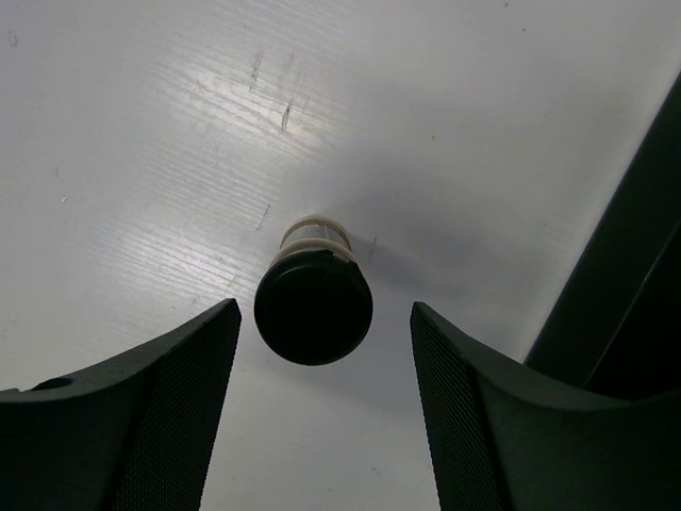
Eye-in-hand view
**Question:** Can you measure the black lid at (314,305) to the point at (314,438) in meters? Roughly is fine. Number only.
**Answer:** 0.16

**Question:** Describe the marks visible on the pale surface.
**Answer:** Fine streaks and small dark scuffs

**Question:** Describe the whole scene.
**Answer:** Seen from above, a small container-like object with a round black top and a lighter body stands on a glossy, pale, scuffed surface. Two dark, textured gripper fingers reach in from the bottom, one on either side of it. A dark, straight-edged object runs along the right side of the view.

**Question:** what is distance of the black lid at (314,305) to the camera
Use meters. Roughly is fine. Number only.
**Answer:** 0.14

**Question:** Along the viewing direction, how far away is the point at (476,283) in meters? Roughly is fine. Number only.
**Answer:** 0.25

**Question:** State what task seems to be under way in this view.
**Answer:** The gripper seems to be lining up its open fingers around a small upright object, perhaps to grasp it.

